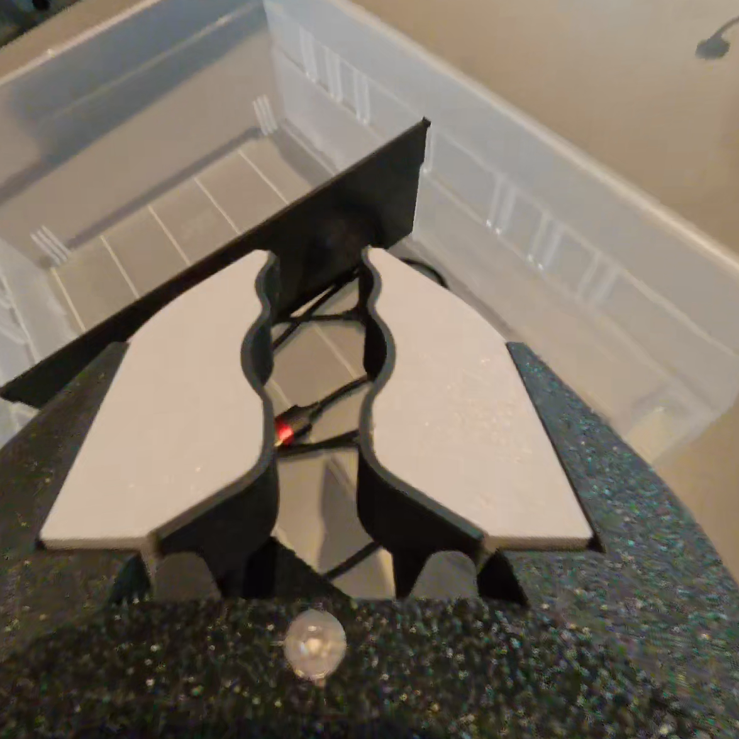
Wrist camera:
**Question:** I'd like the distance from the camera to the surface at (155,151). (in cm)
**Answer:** Its depth is about 27.7cm.

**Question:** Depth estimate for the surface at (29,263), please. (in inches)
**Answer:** It's roughly 10.6in from the lens.

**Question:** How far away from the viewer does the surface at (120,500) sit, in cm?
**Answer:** The camera is 6.6cm from the surface at (120,500).

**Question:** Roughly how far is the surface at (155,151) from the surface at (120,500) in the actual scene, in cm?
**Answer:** 27.5cm or so.

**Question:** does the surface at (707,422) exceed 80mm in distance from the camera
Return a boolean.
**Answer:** true

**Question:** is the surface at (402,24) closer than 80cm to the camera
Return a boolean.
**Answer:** true

